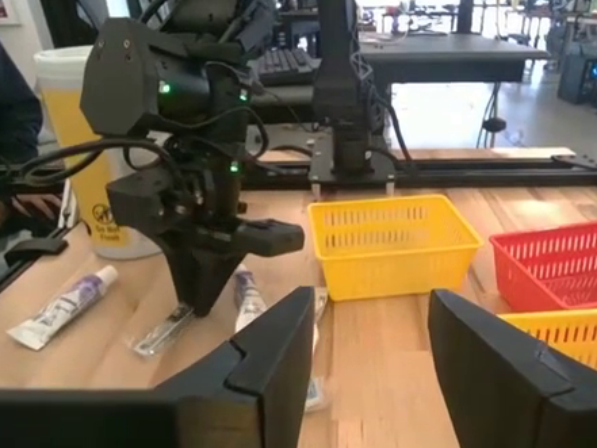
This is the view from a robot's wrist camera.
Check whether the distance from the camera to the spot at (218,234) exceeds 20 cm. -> yep
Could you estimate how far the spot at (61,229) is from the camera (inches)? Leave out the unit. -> 22.9
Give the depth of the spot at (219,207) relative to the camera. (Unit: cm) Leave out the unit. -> 35.3
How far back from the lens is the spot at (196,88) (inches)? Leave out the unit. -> 12.5
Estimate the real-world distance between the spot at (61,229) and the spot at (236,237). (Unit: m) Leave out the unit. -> 0.345
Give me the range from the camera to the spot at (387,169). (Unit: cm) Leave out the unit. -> 64.1
